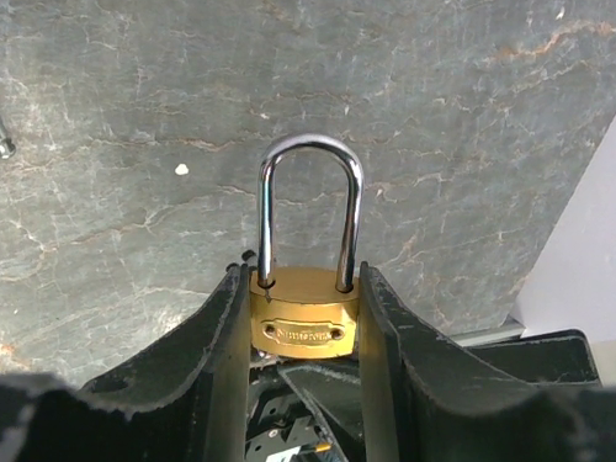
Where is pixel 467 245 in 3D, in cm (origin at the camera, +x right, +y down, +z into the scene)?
(15.0, 1.4, 50.1)

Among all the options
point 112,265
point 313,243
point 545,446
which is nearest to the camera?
point 545,446

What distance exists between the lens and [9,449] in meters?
0.032

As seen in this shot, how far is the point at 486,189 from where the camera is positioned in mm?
472

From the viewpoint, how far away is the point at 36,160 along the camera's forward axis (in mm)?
241

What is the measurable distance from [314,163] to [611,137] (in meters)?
0.416

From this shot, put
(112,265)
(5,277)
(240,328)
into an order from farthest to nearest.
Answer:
(112,265), (5,277), (240,328)

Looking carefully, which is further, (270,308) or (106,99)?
(106,99)

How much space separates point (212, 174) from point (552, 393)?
10.92 inches

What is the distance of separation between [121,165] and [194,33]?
0.074 m

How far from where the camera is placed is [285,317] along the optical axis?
10.6 centimetres

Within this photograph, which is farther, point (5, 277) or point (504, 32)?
point (504, 32)

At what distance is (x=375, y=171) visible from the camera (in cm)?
37.6

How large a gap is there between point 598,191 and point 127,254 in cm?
53.2

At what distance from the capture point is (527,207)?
0.532 meters

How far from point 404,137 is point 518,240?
247 mm

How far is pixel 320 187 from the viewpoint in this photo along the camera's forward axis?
35.3 centimetres

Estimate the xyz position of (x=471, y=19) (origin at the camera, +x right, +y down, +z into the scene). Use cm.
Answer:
(11.1, -14.4, 35.6)

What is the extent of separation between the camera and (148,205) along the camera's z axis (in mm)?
286

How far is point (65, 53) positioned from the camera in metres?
0.226

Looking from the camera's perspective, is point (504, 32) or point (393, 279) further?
point (393, 279)

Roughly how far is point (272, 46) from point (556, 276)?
507mm

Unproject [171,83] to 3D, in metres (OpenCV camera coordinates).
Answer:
(-0.067, -0.072, 0.259)
